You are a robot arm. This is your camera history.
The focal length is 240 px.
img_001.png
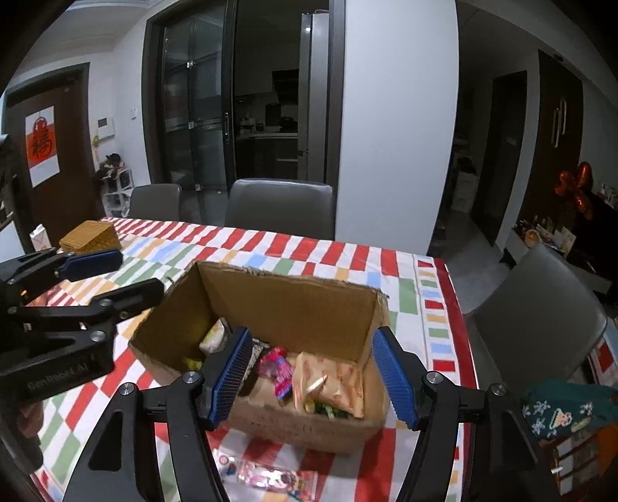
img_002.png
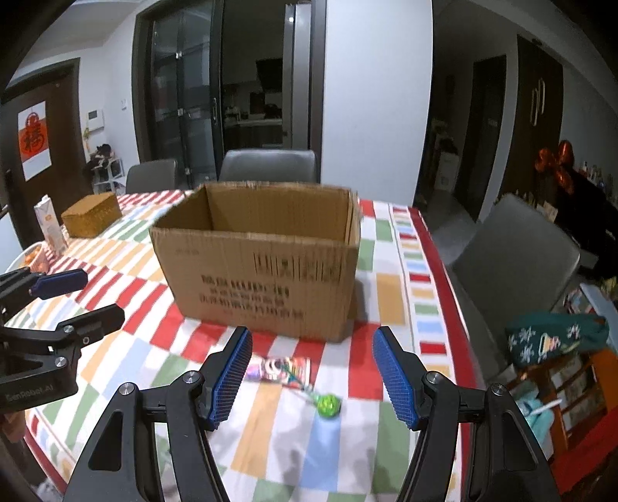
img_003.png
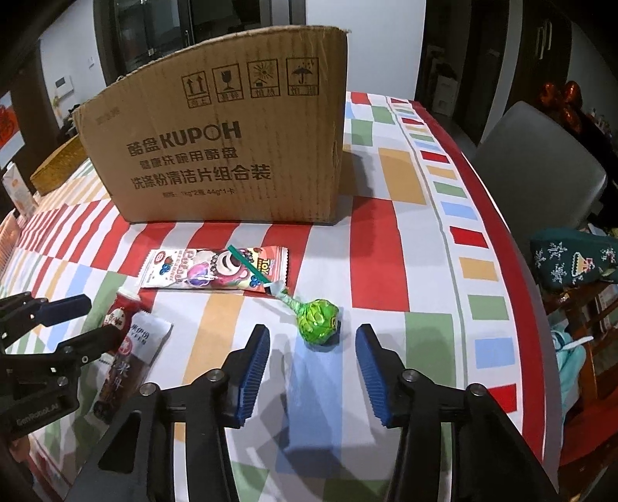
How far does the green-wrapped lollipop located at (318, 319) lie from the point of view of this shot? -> 126mm.
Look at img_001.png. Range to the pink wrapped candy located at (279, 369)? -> 284mm.
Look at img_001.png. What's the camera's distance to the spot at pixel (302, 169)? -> 1534mm.
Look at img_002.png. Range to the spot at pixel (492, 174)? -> 1874mm.
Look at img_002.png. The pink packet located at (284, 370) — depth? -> 251mm.
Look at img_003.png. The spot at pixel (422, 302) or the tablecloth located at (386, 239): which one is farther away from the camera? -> The tablecloth located at (386, 239).
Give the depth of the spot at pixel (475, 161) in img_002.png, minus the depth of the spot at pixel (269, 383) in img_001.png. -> 2004mm.
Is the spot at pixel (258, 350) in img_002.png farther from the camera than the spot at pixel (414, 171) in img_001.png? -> No.
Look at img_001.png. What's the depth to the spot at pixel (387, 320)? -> 212mm.
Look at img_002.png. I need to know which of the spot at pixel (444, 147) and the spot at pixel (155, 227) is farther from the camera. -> The spot at pixel (444, 147).
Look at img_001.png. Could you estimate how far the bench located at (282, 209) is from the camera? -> 728mm.
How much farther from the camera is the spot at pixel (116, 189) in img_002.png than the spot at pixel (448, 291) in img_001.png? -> 1036mm.
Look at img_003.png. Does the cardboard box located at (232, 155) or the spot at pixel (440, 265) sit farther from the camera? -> The spot at pixel (440, 265).
